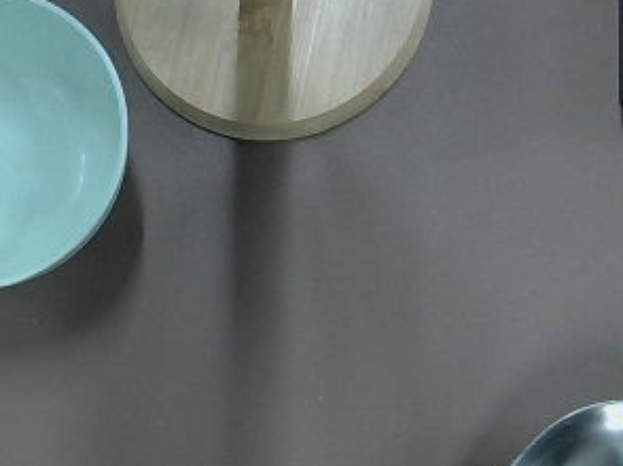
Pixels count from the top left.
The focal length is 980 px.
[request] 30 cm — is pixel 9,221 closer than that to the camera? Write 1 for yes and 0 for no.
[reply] 0
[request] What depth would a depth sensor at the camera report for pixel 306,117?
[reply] 46.1 cm
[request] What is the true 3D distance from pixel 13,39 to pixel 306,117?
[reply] 13.9 cm
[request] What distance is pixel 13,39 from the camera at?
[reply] 44.4 cm
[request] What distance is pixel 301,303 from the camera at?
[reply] 45.4 cm
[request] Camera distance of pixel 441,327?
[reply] 45.1 cm
